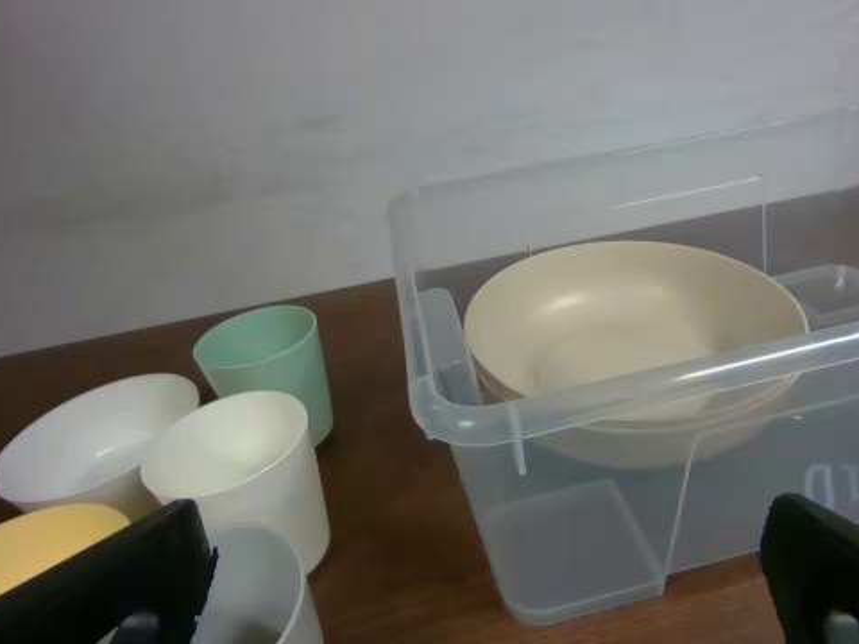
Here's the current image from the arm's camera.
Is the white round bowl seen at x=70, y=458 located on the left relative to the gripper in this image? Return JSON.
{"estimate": true}
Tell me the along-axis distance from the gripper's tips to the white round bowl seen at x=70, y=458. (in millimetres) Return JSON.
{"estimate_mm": 244}
